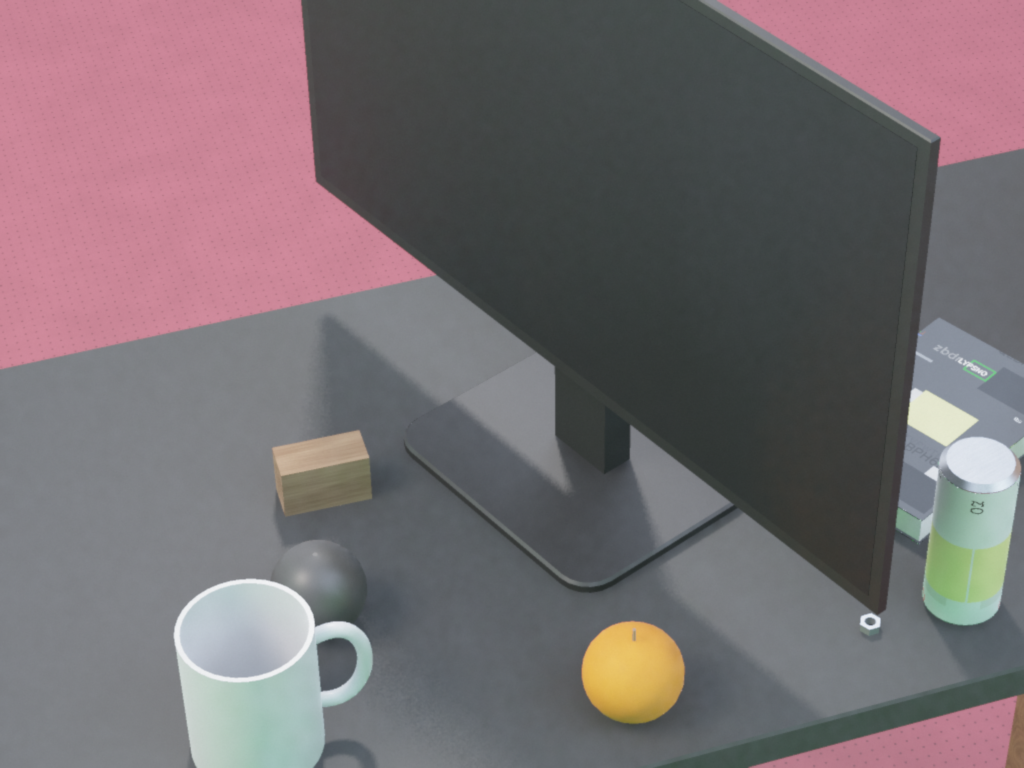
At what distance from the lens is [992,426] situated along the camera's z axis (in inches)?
74.63

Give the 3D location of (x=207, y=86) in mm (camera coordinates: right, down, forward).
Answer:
(-445, -434, 3795)

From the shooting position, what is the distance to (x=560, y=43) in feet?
5.45

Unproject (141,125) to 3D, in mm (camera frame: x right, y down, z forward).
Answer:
(-531, -371, 3725)

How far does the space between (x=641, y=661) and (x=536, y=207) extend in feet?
1.05

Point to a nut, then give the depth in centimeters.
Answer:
(870, 620), 178.1 centimeters

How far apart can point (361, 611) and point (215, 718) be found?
165mm

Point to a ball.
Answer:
(324, 580)

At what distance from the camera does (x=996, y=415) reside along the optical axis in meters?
1.91

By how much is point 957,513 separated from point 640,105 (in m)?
0.35

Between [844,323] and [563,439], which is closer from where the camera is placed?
[844,323]

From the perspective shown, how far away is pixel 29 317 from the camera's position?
3.41m

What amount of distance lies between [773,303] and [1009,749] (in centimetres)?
129.1

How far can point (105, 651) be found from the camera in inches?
69.87

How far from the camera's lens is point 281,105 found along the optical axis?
3757 millimetres

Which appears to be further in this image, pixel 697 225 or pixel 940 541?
pixel 940 541

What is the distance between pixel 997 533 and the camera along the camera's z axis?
1721 millimetres

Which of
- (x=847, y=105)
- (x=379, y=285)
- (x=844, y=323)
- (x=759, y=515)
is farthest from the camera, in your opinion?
(x=379, y=285)

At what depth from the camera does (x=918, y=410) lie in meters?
1.91
